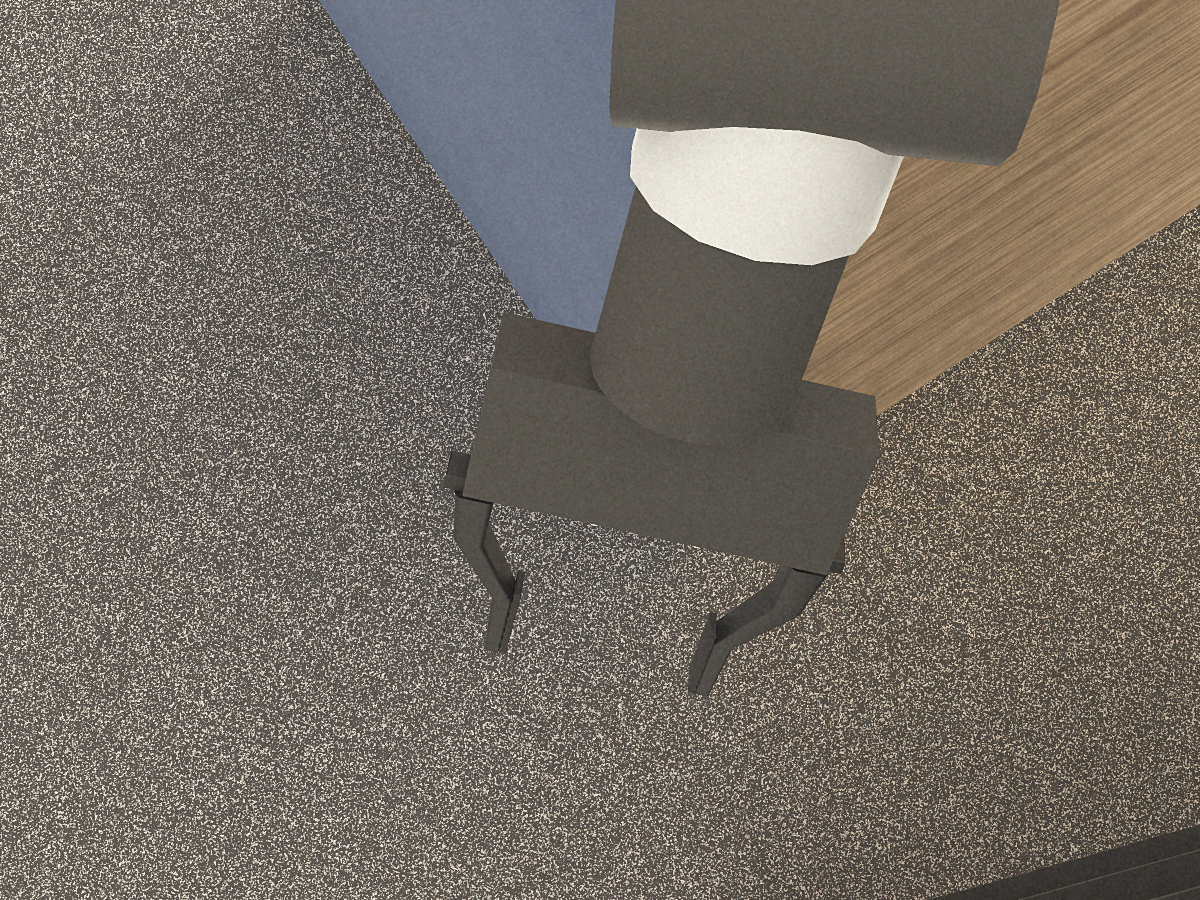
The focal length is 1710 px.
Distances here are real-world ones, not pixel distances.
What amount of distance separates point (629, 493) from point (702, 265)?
101 mm

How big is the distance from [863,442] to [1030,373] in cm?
141.3

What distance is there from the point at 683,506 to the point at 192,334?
144.4 cm

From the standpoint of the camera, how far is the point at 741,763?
5.863 feet

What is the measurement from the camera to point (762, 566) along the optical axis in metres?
1.835

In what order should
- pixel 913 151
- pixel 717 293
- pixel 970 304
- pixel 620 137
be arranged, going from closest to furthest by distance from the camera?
pixel 913 151 → pixel 717 293 → pixel 620 137 → pixel 970 304

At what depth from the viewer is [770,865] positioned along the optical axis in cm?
176.3

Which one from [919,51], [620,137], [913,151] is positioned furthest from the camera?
[620,137]

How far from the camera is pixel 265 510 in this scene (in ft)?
6.077

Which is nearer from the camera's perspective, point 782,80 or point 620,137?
point 782,80

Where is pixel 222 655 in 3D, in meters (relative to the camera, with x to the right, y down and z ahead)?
(-0.400, 0.218, 1.816)

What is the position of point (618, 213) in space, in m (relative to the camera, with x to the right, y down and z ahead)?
(0.013, -0.168, 1.218)

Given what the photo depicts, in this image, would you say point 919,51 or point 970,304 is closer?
point 919,51

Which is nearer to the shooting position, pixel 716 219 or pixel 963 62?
pixel 963 62

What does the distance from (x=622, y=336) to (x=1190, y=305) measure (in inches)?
60.98

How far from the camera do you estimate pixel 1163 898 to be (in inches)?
46.78

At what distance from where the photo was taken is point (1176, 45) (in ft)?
3.730

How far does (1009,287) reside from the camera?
162.8 cm

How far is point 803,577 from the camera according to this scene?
1.862 ft

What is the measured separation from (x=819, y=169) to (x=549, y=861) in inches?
55.92

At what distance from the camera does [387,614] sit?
71.86 inches

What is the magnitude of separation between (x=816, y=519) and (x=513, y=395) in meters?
0.105

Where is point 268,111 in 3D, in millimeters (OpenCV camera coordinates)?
(-379, -387, 1959)
